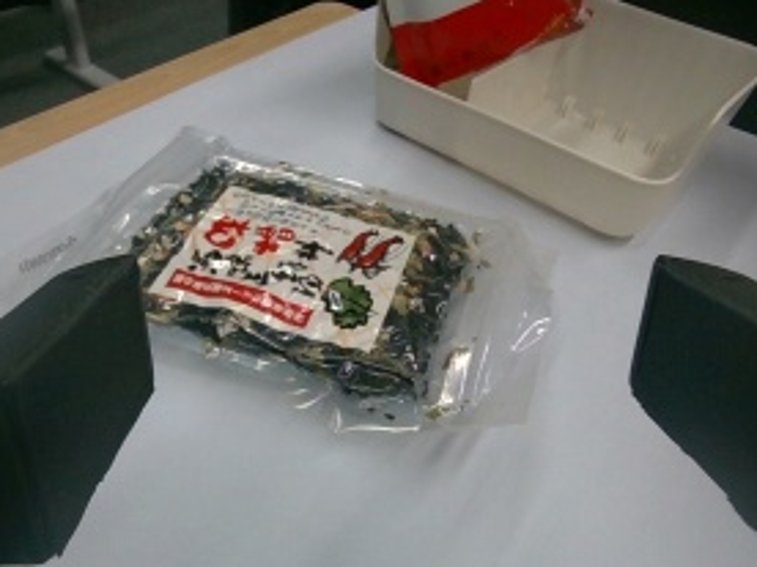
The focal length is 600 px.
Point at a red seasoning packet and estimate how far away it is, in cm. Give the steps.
Pixel: (462, 26)
Edge pixels: (393, 35), (552, 35)
Apparent span = 552 - 393 = 159 px
Physical span ~ 10.8 cm
Depth = focal length * physical span / apparent span = 600 * 10.8 / 159 = 40.8 cm
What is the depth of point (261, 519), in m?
0.242
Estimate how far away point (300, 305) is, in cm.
30.1
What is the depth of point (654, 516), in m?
0.259
